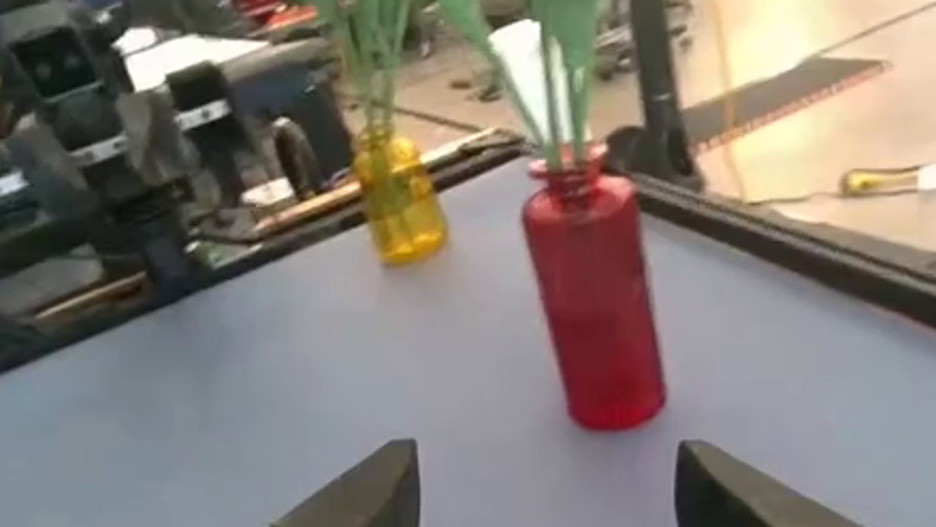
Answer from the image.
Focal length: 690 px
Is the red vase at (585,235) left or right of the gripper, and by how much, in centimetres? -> right: 3.0
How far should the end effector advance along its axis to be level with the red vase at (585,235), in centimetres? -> 19.6
